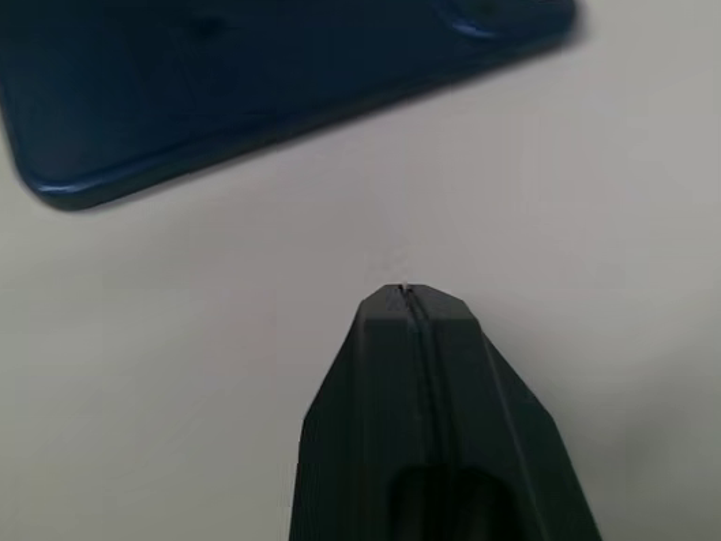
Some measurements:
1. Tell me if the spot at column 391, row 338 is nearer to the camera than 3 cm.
no
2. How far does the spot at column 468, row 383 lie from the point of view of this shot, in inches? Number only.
2.5
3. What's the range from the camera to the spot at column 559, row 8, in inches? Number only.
5.8
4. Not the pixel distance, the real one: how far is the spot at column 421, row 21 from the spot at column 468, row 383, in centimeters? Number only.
11.3
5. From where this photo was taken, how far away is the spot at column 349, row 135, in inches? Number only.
5.3
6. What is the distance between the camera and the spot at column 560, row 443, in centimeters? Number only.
6.2
